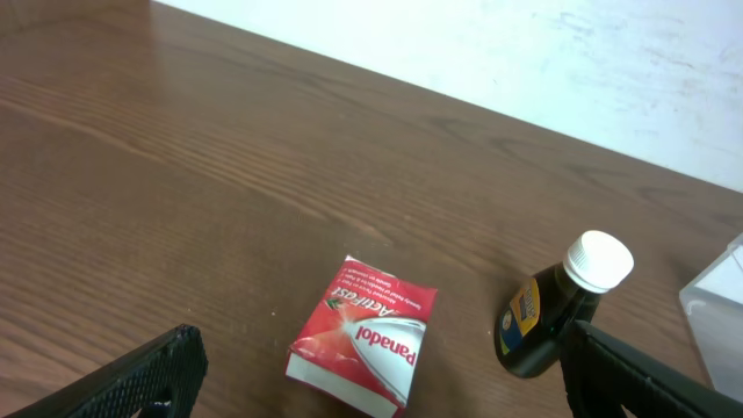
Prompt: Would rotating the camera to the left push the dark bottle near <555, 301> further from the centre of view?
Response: yes

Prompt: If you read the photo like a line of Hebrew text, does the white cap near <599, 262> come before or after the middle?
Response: before

